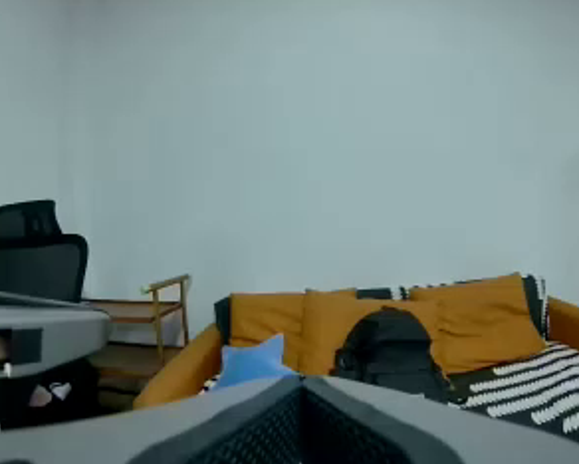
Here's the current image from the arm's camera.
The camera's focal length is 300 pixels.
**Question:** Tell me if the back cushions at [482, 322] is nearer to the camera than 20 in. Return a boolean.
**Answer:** False

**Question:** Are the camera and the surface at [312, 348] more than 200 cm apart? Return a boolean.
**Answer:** False

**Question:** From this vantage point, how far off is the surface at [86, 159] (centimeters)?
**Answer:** 139.8 cm.

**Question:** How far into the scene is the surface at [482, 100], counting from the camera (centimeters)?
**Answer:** 116.0 cm.

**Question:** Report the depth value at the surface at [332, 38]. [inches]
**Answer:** 48.2 in.

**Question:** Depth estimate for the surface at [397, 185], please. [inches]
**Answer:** 48.6 in.

